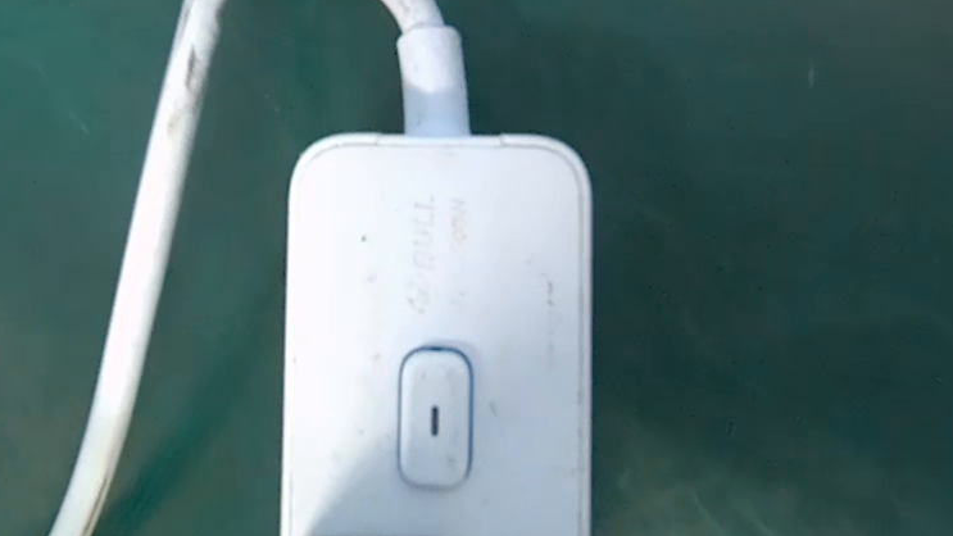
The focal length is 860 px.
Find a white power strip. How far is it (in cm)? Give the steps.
Pixel: (438, 232)
Opposite edges: (284, 432), (589, 433)
Span in pixels = √((589 - 284)² + (433 - 432)²) = 305 px
Actual span ≈ 4.0 cm
Distance from the camera = focal length · actual span / span in pixels = 860 · 4.0 / 305 = 11.3 cm
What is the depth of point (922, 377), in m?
0.132
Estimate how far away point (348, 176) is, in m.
0.115
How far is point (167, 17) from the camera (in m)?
0.176
